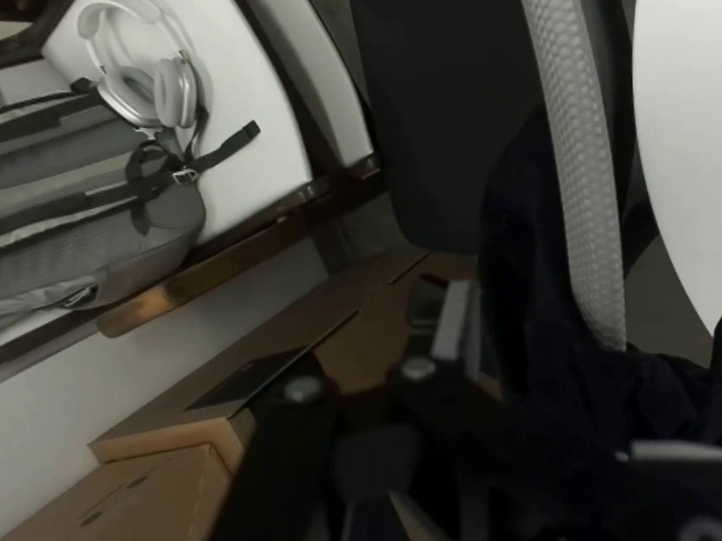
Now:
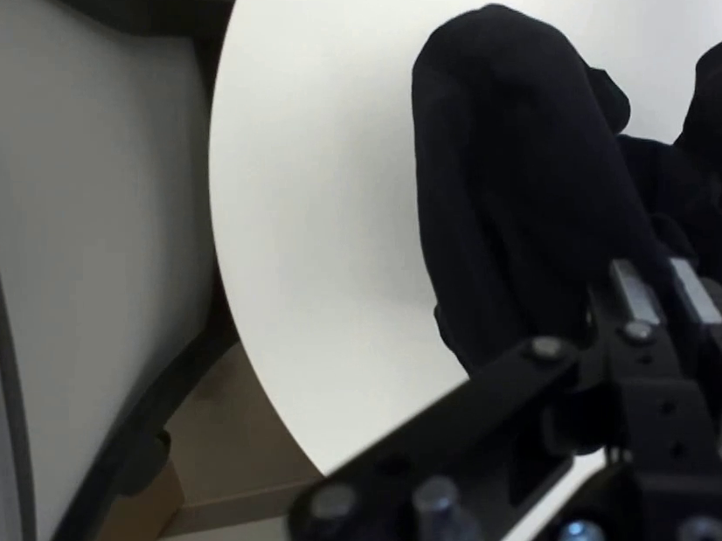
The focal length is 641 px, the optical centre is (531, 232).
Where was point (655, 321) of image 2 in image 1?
on the gripper
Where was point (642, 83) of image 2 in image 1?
out of view
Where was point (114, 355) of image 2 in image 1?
hidden
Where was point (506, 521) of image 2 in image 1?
on the gripper
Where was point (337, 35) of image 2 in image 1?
out of view
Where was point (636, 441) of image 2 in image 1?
on the gripper
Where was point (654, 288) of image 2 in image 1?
on the gripper
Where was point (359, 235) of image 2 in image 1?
out of view
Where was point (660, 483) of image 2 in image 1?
on the gripper
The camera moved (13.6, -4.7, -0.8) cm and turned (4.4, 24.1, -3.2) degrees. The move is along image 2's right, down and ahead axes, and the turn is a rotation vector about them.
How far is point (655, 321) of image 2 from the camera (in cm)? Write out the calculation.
Same point in image 1: it moves with the camera, so can't triangulate
Depth ≈ 13.6 cm
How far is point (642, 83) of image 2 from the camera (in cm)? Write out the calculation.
Same point in image 1: out of view, so can't triangulate
Depth ≈ 54.2 cm
